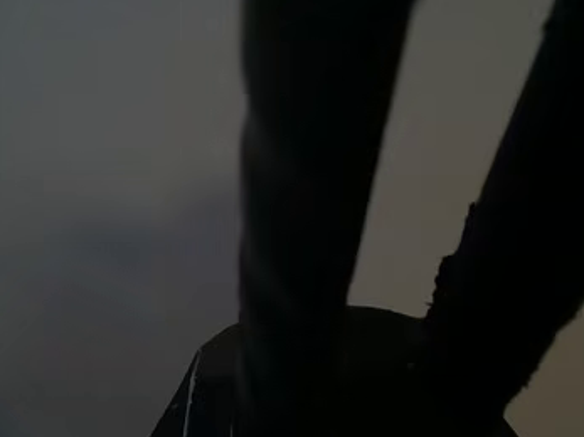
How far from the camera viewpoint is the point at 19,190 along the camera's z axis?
0.906 ft

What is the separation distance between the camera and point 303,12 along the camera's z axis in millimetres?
46

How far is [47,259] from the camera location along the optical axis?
30.8cm

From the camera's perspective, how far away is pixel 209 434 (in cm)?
7.2

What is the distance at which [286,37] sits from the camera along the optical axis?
4.8cm

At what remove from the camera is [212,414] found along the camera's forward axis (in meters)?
0.07

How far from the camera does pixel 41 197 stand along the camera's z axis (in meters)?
0.28

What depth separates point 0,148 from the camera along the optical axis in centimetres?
25.9

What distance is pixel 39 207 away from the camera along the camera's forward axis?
0.28 meters
